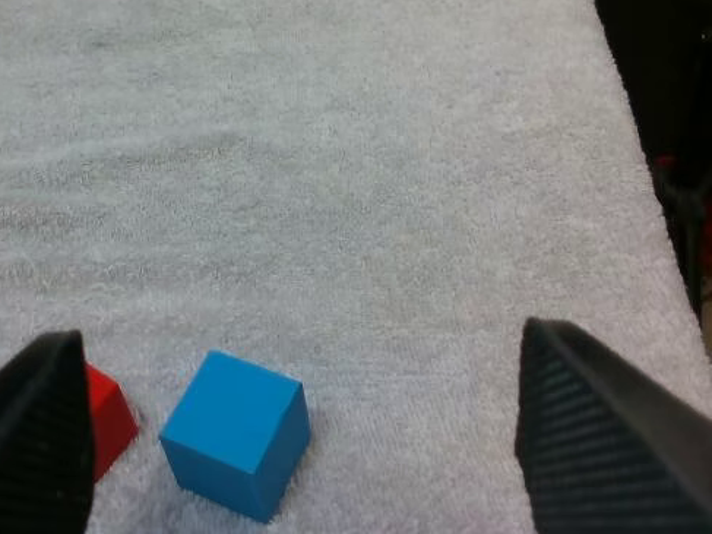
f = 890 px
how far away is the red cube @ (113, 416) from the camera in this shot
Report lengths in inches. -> 13.1 inches.
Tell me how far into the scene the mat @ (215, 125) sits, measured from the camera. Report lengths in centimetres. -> 47.1 centimetres.
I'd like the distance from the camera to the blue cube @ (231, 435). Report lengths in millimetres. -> 309 millimetres.
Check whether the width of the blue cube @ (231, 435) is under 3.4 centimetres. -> No.
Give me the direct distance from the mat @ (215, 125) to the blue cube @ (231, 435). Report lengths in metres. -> 0.203 metres.
